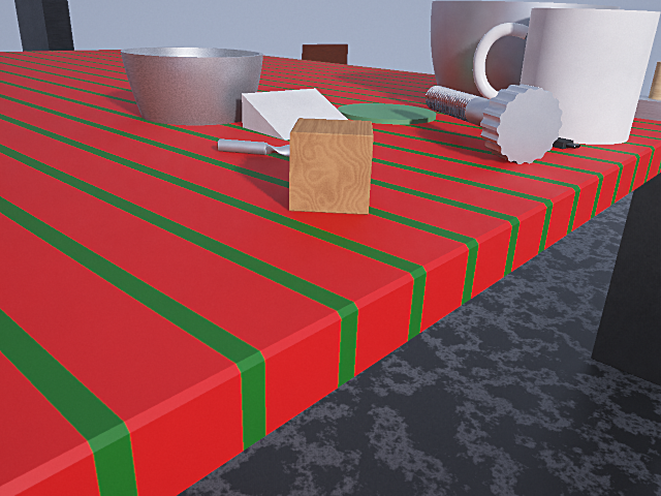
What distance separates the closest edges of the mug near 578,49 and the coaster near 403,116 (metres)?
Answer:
0.04
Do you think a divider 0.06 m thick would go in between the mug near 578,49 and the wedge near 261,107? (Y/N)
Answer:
Y
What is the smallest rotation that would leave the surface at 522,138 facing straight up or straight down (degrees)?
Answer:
90
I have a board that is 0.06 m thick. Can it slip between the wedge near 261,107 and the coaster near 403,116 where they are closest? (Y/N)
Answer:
N
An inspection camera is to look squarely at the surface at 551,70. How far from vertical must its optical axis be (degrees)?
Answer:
89
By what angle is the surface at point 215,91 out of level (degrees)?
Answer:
77
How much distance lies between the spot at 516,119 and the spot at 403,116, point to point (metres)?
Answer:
0.16
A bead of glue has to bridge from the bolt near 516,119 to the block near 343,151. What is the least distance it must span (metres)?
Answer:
0.11
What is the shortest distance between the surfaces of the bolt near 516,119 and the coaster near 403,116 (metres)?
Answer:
0.02
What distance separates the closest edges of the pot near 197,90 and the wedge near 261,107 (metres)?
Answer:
0.01
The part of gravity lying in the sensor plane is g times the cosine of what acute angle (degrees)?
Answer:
23
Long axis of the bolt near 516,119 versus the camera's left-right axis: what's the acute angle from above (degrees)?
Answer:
72
